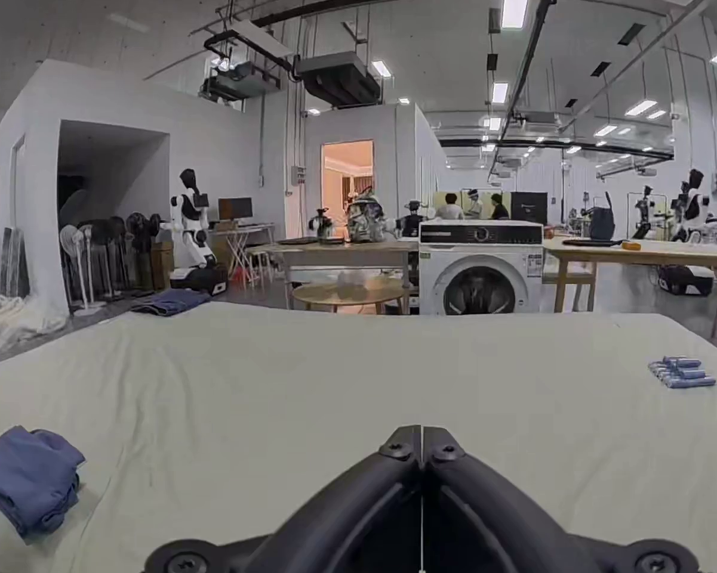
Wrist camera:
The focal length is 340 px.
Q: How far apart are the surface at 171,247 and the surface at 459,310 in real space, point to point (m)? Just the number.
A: 4.75
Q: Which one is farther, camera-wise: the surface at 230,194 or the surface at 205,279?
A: surface at 230,194
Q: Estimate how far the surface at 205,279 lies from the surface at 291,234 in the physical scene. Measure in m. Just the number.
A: 2.99
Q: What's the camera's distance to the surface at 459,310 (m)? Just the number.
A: 1.62
